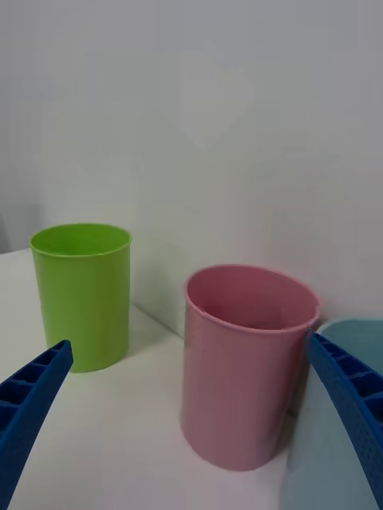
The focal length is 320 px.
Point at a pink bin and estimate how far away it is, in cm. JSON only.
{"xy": [240, 374], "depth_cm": 34.1}
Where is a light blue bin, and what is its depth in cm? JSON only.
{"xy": [323, 462], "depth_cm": 28.4}
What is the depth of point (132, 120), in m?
0.608
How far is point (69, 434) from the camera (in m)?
0.433
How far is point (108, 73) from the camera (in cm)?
62.4
